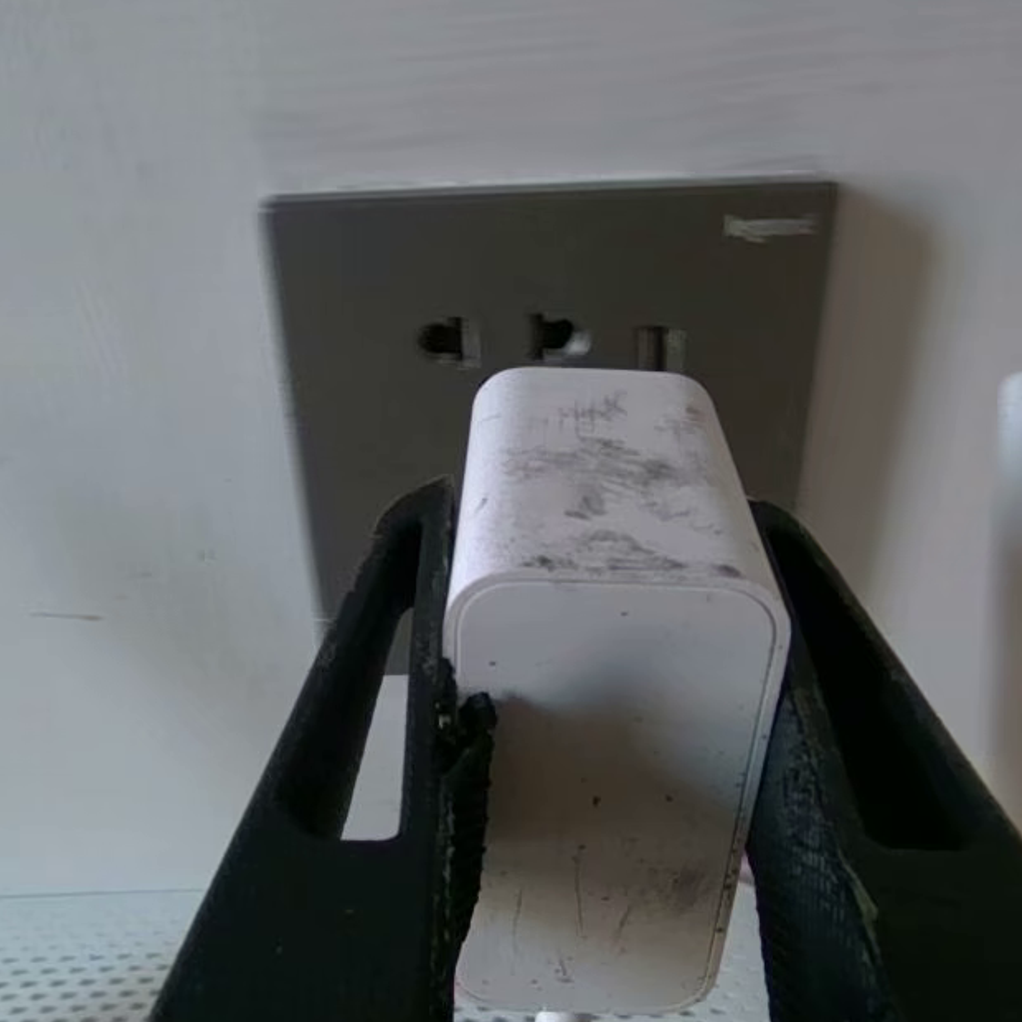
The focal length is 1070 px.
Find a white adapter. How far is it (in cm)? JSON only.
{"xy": [616, 616], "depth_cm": 9.0}
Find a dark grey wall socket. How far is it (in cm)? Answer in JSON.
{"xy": [448, 286], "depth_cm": 16.6}
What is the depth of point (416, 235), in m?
0.162
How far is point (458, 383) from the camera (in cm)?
17.3
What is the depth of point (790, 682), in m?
0.093
